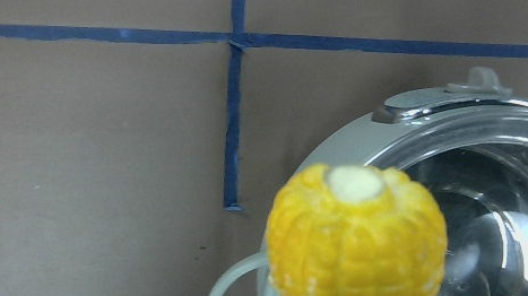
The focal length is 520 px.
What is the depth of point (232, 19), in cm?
38.3
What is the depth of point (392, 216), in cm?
12.7
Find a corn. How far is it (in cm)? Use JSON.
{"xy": [356, 235], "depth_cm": 12.3}
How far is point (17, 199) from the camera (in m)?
0.370
